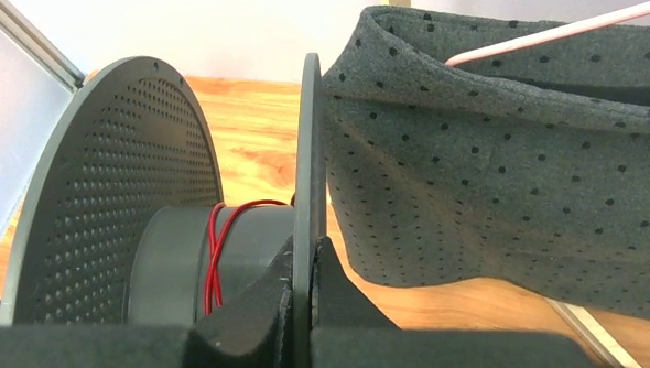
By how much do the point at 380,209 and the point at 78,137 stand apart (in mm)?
286

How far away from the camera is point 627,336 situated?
498mm

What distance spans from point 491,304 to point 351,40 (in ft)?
1.362

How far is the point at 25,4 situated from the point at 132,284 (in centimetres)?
78.1

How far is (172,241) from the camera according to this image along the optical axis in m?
0.158

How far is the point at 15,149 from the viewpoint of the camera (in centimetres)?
81.2

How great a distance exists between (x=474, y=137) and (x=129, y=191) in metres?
0.188

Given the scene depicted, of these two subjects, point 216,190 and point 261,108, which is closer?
point 216,190

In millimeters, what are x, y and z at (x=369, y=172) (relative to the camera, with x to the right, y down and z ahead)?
(32, -8, 340)

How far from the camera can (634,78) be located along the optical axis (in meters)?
0.212

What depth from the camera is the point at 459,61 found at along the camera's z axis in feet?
0.700

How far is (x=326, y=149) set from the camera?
322 mm

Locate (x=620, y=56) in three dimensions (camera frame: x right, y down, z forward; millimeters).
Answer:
(132, -57, 209)

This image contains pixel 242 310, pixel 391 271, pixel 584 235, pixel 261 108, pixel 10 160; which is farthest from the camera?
pixel 10 160

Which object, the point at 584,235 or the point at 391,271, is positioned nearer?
the point at 584,235

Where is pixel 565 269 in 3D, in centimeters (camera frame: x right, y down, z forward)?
(18.9, 6.7, 36.8)

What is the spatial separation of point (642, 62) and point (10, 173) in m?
0.909

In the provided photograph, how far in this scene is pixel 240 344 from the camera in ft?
0.224

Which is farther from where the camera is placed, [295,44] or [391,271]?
[295,44]

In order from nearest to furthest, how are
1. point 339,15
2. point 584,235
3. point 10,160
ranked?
point 584,235
point 339,15
point 10,160

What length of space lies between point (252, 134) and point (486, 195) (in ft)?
1.636

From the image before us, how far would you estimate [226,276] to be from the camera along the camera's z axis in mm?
154

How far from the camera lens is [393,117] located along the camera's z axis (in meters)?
0.267
